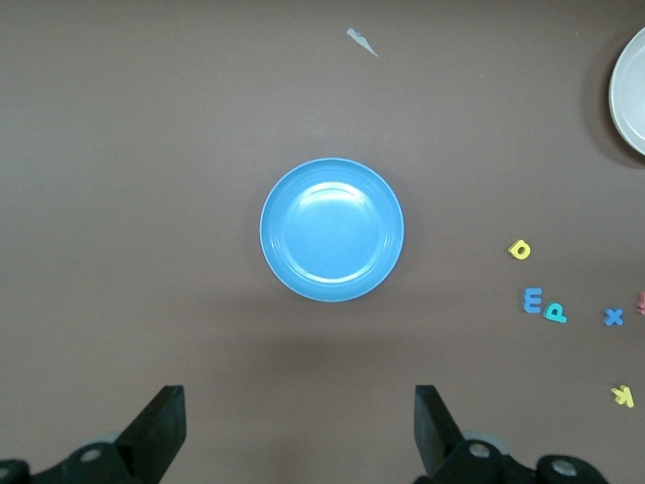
In the robot's wrist image, does the tool tip move up or down to aim at the blue plate at (333, 216)?
Answer:
up
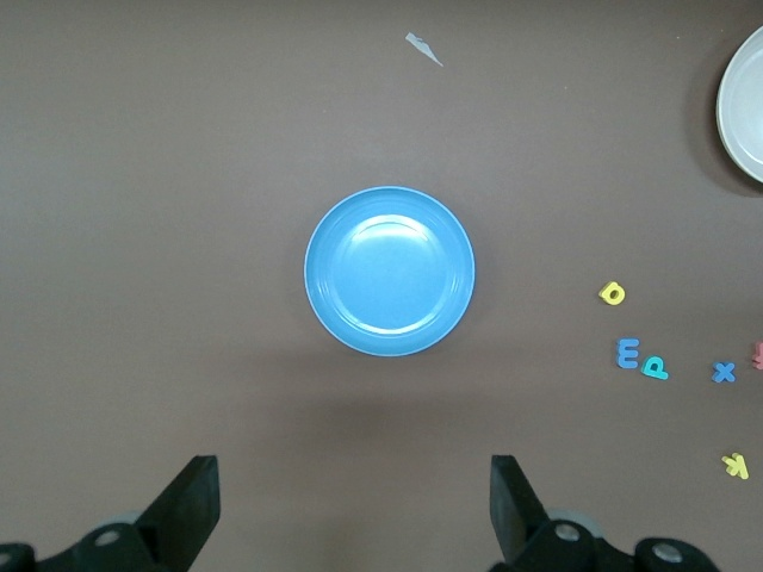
In the robot's wrist image, does the tool tip move up or down to aim at the blue plate at (390, 256)?
Answer:
up
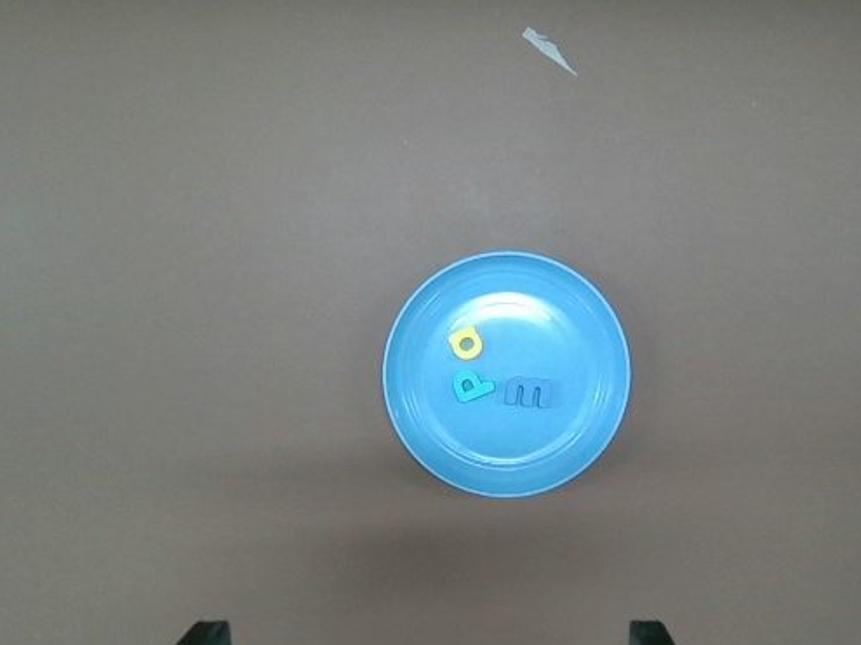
In the robot's wrist image, does the tool tip move up or down to aim at the blue plate at (507, 355)?
Answer:
up
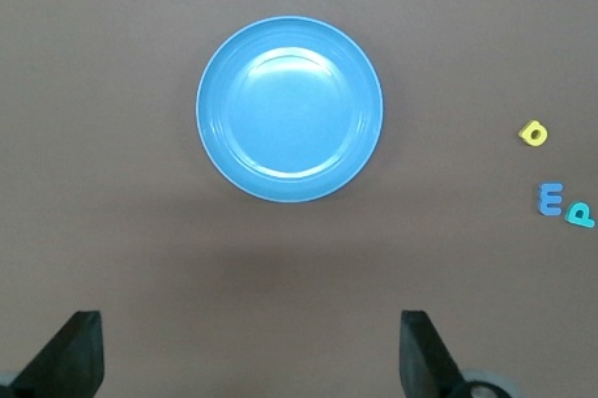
In the robot's wrist image, does the tool tip move up or down to aim at the blue plate at (290, 93)?
Answer:
up
